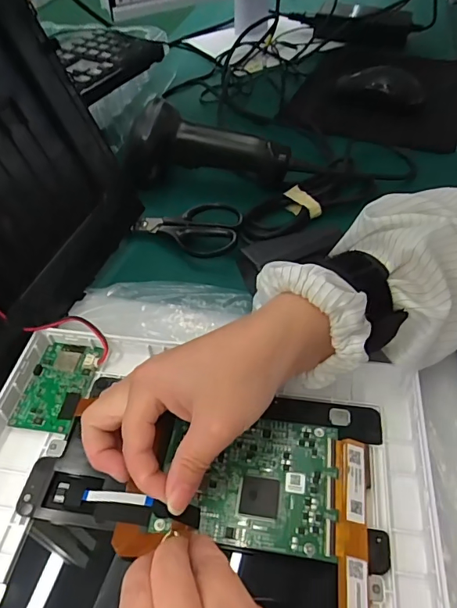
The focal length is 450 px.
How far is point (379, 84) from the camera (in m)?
0.56
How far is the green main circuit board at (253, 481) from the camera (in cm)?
24.7
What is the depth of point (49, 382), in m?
0.29
